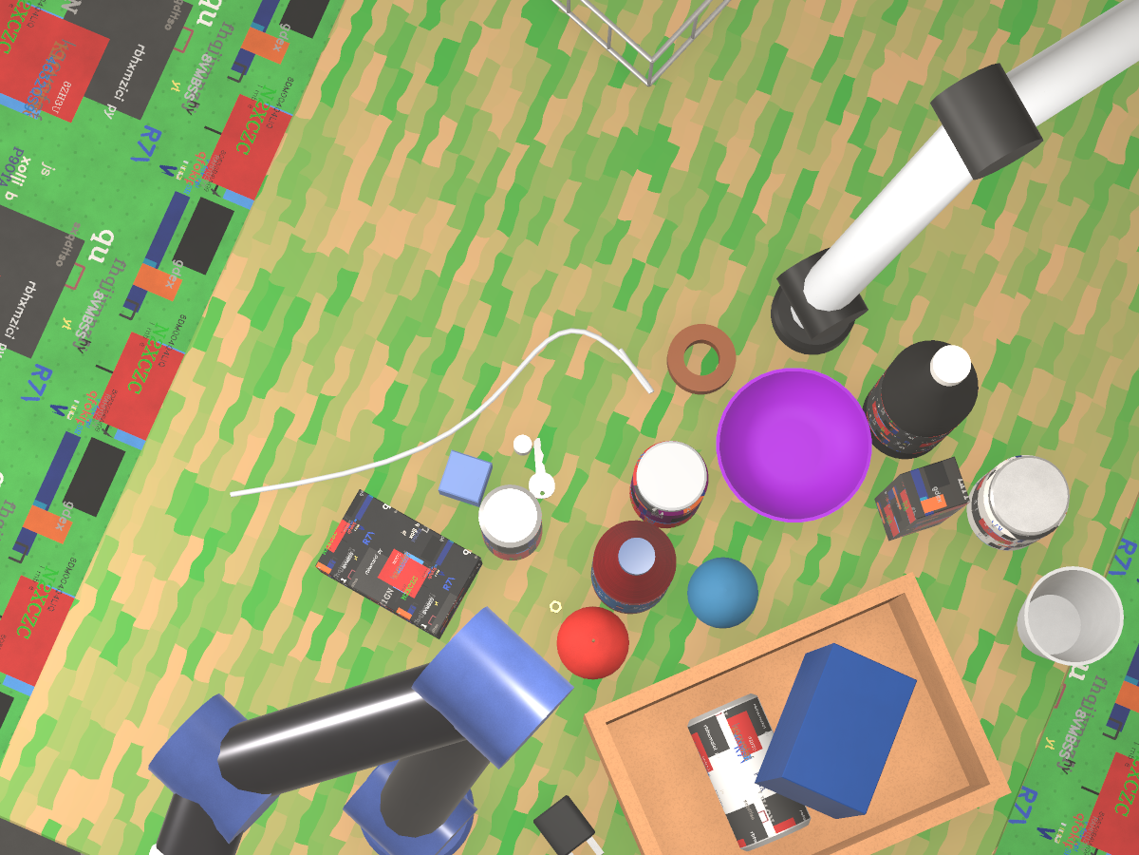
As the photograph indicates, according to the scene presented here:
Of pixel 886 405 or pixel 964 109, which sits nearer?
pixel 964 109

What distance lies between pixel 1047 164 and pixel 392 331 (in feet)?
1.990

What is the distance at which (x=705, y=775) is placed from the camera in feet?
8.115

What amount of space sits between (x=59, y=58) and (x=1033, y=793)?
138.9 centimetres

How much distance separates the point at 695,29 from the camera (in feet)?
8.301

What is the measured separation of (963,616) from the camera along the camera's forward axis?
2.497 meters

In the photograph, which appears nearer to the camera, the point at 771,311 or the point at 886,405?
the point at 886,405

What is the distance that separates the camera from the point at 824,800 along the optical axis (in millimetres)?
2342

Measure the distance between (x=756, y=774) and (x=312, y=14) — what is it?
1251 millimetres

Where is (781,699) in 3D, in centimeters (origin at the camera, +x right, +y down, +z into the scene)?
(18.6, 23.8, 248.3)

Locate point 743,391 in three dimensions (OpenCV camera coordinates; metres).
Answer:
(0.153, -0.031, 2.485)

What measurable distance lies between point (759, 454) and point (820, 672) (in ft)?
0.802

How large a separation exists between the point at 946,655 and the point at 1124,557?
88.9 cm

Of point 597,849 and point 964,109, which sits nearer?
point 964,109

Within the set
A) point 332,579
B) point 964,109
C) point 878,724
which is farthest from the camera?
point 332,579

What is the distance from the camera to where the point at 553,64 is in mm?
2560

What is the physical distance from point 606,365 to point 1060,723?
0.920m

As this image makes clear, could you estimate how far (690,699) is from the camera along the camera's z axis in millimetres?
2482

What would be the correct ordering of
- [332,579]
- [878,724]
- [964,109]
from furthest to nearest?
1. [332,579]
2. [878,724]
3. [964,109]

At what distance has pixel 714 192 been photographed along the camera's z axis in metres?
2.546

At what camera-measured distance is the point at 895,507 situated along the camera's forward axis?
2.404 metres

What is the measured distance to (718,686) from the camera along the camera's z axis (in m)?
2.484

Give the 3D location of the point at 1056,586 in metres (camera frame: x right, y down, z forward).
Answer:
(0.422, 0.138, 2.459)
